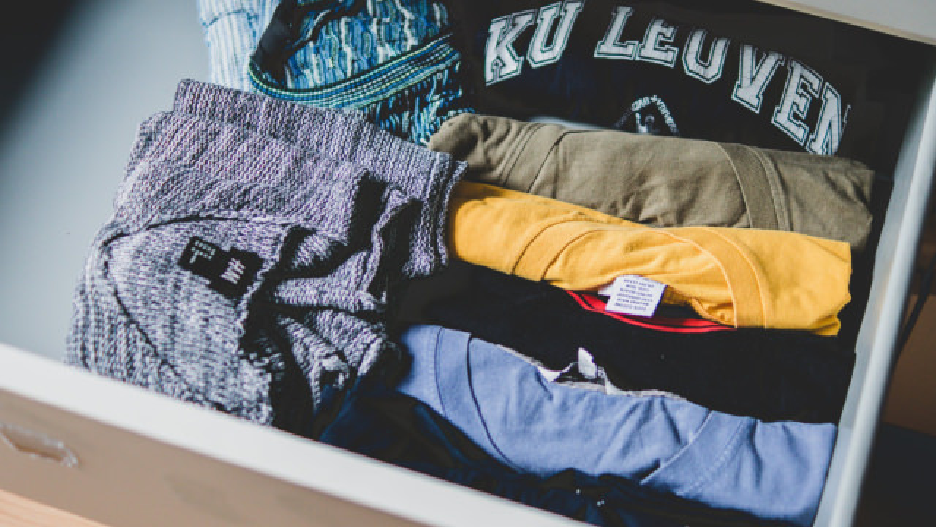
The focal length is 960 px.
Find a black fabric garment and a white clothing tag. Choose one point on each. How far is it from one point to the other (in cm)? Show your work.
Black fabric garment: at (653, 354), depth ~ 72.7 cm
White clothing tag: at (635, 296), depth ~ 74.4 cm
Offset in the image plane ~ 4.5 cm
Depth offset = 74.4 - 72.7 = 1.7 cm
Straight-line distance = sqrt(offset in the image plane**2 + depth offset**2) = sqrt(4.5**2 + 1.7**2) = 4.8 cm
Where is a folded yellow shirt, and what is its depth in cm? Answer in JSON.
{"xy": [657, 255], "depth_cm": 74.4}
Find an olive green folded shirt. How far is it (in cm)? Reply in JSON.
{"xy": [666, 176], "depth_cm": 77.6}
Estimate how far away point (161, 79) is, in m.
0.95
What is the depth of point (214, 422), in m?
0.56
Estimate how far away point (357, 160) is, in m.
0.78
